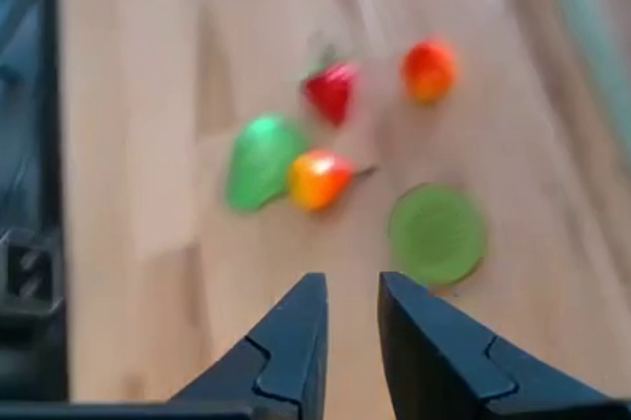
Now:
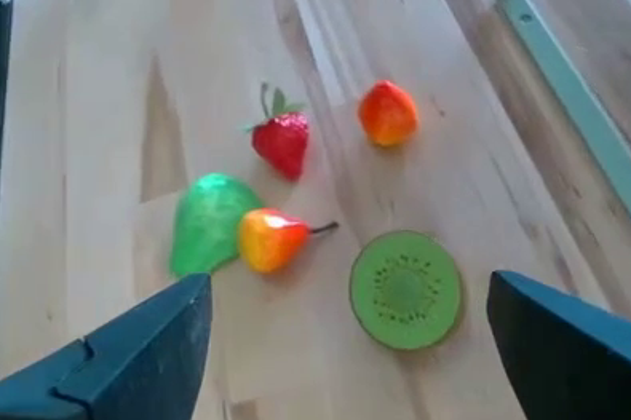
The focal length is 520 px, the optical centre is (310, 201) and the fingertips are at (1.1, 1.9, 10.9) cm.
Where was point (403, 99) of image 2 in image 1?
[442, 58]
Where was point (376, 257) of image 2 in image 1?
[411, 205]
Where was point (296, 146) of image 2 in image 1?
[342, 97]
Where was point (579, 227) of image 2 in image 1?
[591, 185]
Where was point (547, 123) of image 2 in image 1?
[574, 83]
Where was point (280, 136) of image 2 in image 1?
[328, 89]
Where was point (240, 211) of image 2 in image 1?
[289, 154]
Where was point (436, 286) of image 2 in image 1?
[462, 235]
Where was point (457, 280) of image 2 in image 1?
[479, 229]
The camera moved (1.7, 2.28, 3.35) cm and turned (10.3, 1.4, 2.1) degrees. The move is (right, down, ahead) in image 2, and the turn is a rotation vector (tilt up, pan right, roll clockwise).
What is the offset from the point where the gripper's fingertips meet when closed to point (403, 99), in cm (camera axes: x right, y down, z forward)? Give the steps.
Same point in image 1: (442, 58)
Lens distortion: small
With the camera's turn undone = (442, 58) rotated by (-10.3, -1.4, -2.1) degrees = (421, 151)
Parallax in y = 151 - 99 = 52 px
Pixels from centre = 151 - 201 = -50 px
Depth = (focal length × move down - pixels from centre × move ahead) / parallax = (520 × 2.28 - (-50) × 3.35) / 52 = (1185.6 - (-167.5)) / 52 = 1353.1 / 52 = 26.0 cm
Right of the camera = (x - centre x) × depth / focal length = (403 - 310) × 26.0 / 520 = 4.7 cm
Down from the camera = (y - centre y) × depth / focal length = (99 - 201) × 26.0 / 520 = -5.1 cm
From the fingertips = (right, down, depth) - fingertips = (4.7, -5.1, 26.0) - (1.1, 1.9, 10.9) = (3.6, -7.0, 15.1) cm
Is that point where the fingertips would close? no
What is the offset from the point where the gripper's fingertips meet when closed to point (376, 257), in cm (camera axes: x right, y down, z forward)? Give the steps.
Same point in image 1: (411, 205)
Lens distortion: small
With the camera's turn undone = (411, 205) rotated by (-10.3, -1.4, -2.1) degrees = (401, 296)
Parallax in y = 296 - 257 = 39 px
Pixels from centre = 296 - 201 = 95 px
Depth = (focal length × move down - pixels from centre × move ahead) / parallax = (520 × 2.28 - 95 × 3.35) / 39 = (1185.6 - 318.25) / 39 = 867.35 / 39 = 22.2 cm
Right of the camera = (x - centre x) × depth / focal length = (376 - 310) × 22.2 / 520 = 2.8 cm
Down from the camera = (y - centre y) × depth / focal length = (257 - 201) × 22.2 / 520 = 2.4 cm
From the fingertips = (right, down, depth) - fingertips = (2.8, 2.4, 22.2) - (1.1, 1.9, 10.9) = (1.7, 0.5, 11.3) cm
Is that point where the fingertips would close? no
